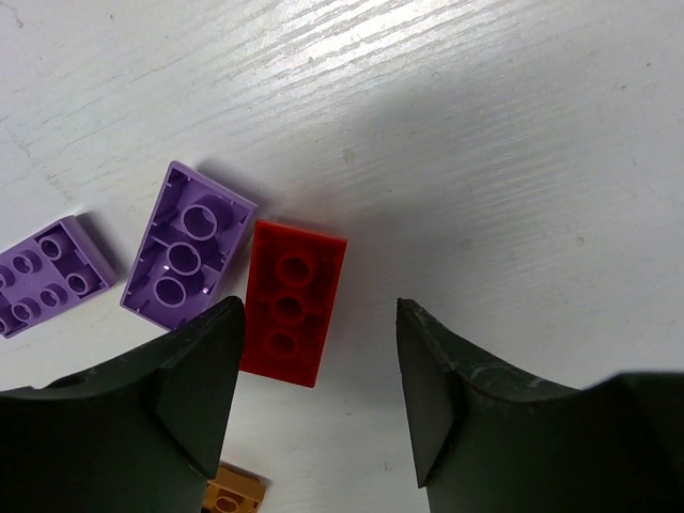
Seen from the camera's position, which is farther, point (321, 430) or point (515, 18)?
point (321, 430)

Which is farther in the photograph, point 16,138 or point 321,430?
point 321,430

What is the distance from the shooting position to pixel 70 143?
164 millimetres

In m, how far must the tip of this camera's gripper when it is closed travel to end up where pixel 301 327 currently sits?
0.015

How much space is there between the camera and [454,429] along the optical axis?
0.246 feet

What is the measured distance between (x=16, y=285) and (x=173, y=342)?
117 millimetres

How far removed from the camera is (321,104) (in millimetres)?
146

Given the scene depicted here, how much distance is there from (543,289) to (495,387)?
10.6 cm

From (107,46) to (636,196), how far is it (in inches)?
7.63

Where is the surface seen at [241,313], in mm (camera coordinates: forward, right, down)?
(144, -32, 18)

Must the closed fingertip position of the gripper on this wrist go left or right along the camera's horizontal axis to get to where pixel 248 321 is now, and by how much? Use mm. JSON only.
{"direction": "left", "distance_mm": 28}

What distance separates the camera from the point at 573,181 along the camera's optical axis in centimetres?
14.5

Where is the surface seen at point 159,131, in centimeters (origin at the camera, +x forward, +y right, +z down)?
(15.8, -6.6, -4.9)

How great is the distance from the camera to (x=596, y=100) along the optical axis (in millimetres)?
135

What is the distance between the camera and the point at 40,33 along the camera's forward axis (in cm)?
14.9

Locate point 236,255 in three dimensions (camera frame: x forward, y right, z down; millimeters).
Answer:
(159, -37, -2)

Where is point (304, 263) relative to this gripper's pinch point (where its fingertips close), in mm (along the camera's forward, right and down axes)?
(1, -5, -16)

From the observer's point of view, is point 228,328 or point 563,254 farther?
point 563,254

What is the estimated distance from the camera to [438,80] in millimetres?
139

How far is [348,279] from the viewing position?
171 mm

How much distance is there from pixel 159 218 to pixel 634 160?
0.165 meters

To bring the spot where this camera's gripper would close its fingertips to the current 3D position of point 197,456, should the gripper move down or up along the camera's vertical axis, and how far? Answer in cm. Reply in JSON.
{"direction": "down", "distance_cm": 3.0}

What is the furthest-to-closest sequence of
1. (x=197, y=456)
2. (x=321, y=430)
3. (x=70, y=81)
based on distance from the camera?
(x=321, y=430) → (x=70, y=81) → (x=197, y=456)

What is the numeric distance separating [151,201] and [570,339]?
0.179 m

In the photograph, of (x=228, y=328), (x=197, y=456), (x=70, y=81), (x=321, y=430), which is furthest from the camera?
(x=321, y=430)

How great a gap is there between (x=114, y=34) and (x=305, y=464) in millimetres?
207

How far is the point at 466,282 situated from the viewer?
165mm
